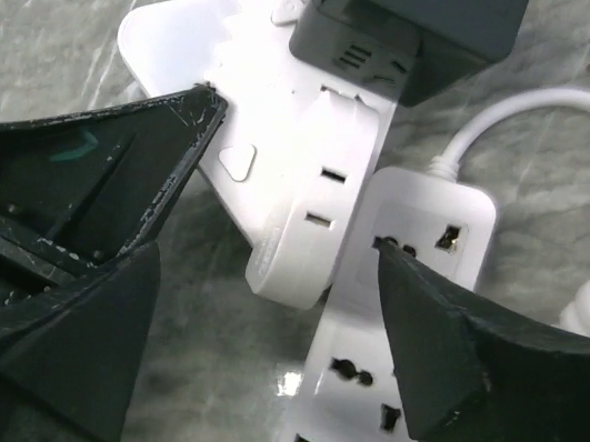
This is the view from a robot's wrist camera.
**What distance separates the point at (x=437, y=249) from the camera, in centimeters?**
16.3

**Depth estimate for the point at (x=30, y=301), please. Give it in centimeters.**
9.4

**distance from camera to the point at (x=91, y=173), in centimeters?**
15.1

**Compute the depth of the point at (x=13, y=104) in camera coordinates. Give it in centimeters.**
29.2

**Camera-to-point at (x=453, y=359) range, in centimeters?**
8.5

